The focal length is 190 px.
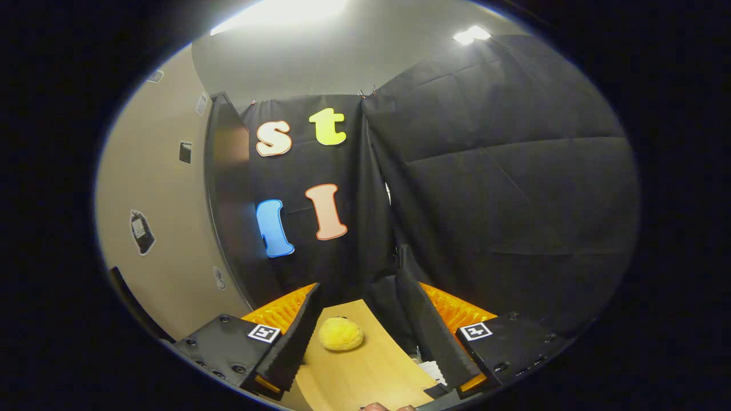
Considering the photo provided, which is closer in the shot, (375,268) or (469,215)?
(469,215)

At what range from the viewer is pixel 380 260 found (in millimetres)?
937

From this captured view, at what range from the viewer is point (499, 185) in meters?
0.466

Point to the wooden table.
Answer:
(365, 371)

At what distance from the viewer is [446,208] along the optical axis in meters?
0.651

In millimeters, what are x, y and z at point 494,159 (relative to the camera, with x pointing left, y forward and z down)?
(-404, 464, -183)

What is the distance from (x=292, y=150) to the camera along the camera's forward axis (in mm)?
847

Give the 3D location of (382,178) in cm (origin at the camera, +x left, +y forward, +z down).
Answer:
(-7.5, 93.9, -18.4)

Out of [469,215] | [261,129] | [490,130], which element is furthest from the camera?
[261,129]

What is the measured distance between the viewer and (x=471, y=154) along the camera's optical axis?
52.8 cm

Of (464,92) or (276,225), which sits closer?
(464,92)

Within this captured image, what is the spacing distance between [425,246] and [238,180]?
2.518ft

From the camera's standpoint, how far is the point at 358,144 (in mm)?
985

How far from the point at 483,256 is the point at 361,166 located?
30.23 inches

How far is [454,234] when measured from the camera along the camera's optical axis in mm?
636

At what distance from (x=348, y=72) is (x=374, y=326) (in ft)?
5.667

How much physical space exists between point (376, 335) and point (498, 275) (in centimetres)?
51.3

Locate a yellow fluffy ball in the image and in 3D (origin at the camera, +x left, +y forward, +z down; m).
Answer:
(341, 333), at (0.090, 0.480, 0.473)

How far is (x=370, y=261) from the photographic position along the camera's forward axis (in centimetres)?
95.4
